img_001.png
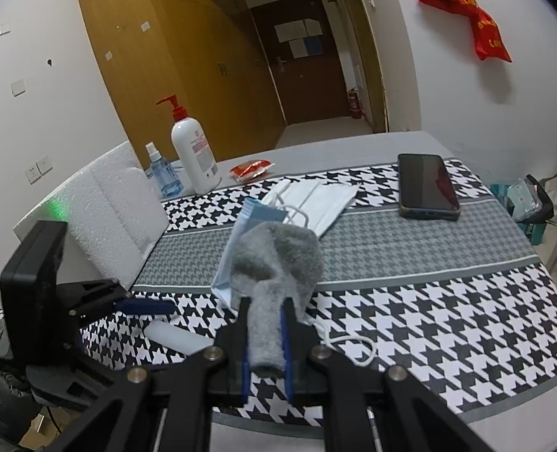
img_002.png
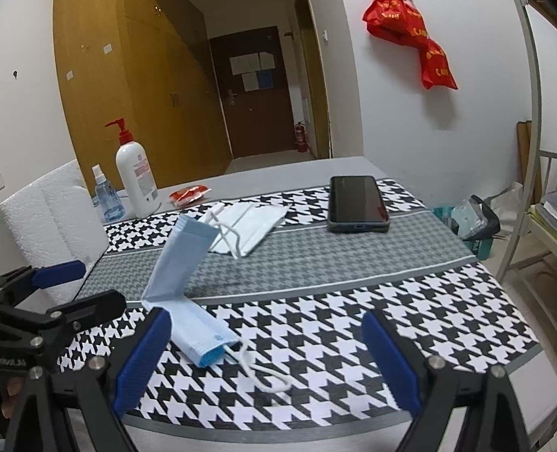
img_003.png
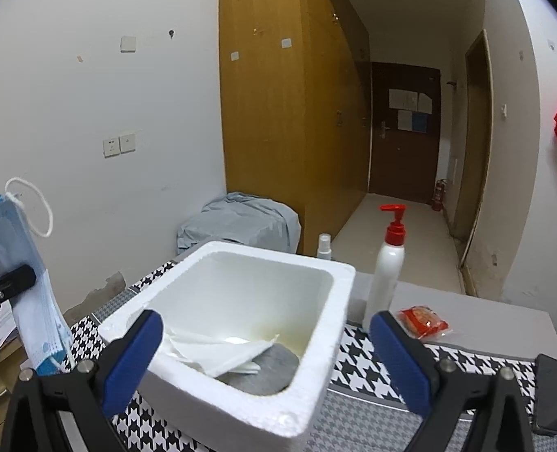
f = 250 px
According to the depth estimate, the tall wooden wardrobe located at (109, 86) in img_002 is 109 cm from the camera.
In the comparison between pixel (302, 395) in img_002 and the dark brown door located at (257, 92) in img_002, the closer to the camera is pixel (302, 395) in img_002.
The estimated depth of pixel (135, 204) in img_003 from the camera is 110 cm.
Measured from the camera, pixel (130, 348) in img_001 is 20 cm away.
